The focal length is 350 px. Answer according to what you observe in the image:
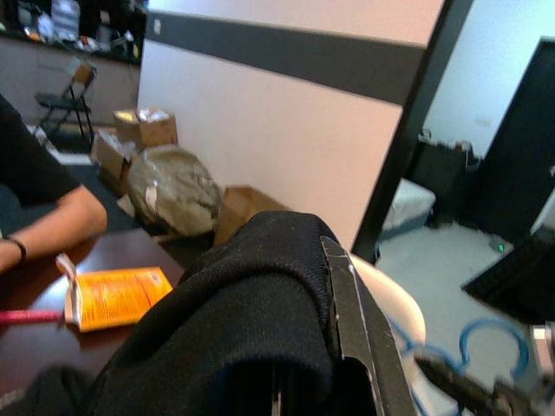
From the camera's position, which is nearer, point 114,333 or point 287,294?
point 287,294

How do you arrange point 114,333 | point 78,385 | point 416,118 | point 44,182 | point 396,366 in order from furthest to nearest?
1. point 416,118
2. point 44,182
3. point 114,333
4. point 78,385
5. point 396,366

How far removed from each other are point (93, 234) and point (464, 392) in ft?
2.022

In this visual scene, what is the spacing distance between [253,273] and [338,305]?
0.018m

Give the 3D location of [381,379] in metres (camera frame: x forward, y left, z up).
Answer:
(0.060, -0.017, -0.030)

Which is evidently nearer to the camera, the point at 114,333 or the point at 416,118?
the point at 114,333

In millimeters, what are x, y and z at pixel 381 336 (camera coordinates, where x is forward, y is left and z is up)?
(67, -19, -25)

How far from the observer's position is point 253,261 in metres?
0.071

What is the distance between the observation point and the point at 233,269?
69 mm

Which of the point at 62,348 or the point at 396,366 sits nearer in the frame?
the point at 396,366

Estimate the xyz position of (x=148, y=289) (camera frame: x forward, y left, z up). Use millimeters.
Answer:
(533, 199, -125)

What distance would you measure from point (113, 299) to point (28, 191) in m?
0.299

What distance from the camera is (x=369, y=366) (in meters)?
0.061

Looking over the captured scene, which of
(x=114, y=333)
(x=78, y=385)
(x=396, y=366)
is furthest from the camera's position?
(x=114, y=333)

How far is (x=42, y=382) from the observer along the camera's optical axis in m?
0.312

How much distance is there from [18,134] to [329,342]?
0.722 metres

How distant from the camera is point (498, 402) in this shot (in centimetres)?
32.0

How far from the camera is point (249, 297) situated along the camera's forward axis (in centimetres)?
6.4

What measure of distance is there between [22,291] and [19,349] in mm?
105

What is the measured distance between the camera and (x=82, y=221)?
0.612m

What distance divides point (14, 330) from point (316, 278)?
1.627 ft

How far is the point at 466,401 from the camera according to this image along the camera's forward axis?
33.8 centimetres

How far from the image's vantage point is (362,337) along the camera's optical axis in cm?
6.5
